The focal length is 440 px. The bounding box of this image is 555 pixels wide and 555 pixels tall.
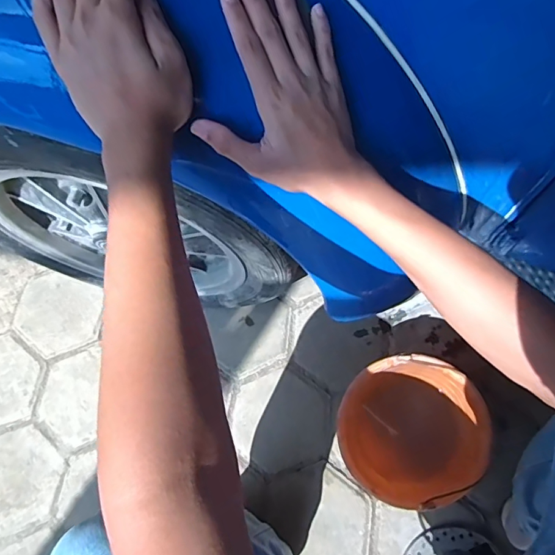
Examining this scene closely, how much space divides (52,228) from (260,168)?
22.82 inches

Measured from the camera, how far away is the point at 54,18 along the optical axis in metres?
0.345

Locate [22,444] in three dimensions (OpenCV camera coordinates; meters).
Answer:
(-0.515, 0.342, 0.935)

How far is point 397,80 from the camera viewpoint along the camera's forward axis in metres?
0.444

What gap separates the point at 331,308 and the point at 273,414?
0.316 m

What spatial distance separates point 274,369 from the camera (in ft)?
2.993

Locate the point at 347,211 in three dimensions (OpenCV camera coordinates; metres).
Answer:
(0.063, -0.058, 0.389)

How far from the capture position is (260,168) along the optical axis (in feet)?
1.274

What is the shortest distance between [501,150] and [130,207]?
0.408 m

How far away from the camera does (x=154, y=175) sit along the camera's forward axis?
1.075ft

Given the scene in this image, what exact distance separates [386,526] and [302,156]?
724 mm

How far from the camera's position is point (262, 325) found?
3.092ft

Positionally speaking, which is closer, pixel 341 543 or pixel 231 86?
pixel 231 86

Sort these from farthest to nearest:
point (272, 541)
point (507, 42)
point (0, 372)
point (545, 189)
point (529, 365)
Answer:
point (0, 372) > point (272, 541) > point (545, 189) > point (507, 42) > point (529, 365)

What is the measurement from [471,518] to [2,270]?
1.139m

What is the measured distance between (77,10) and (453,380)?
0.705m

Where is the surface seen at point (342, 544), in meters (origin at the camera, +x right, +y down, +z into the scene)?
(0.121, 0.491, 0.795)

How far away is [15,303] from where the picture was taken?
3.389ft

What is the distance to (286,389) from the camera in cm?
89.9

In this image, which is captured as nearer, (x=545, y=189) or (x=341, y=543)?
(x=545, y=189)

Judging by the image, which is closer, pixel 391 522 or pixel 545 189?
pixel 545 189

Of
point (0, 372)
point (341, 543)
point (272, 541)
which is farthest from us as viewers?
point (0, 372)

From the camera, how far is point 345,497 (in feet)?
2.681
